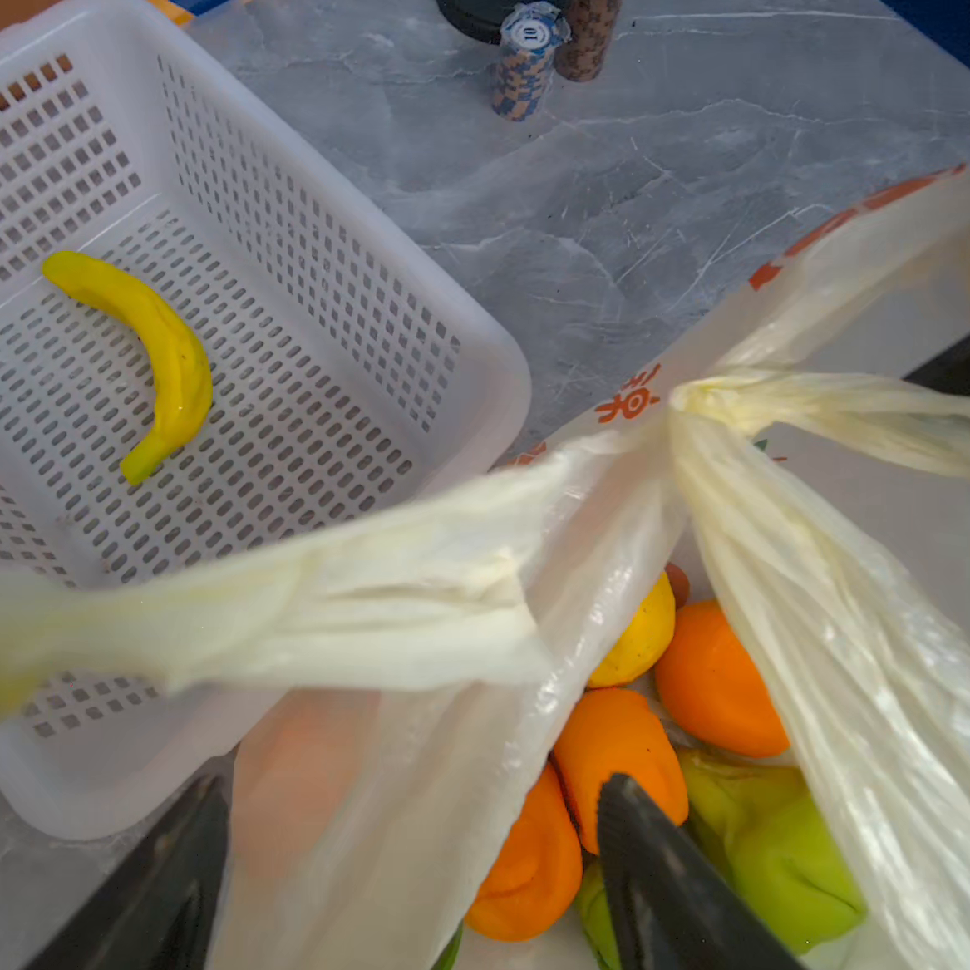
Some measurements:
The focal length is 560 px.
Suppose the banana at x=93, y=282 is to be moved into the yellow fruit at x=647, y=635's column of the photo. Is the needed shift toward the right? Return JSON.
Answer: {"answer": "yes"}
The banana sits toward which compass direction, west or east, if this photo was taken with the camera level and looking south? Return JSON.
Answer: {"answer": "east"}
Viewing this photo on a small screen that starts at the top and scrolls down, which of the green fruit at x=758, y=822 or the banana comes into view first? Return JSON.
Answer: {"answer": "the banana"}
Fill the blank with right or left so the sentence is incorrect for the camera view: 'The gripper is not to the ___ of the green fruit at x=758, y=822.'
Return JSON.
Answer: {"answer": "left"}
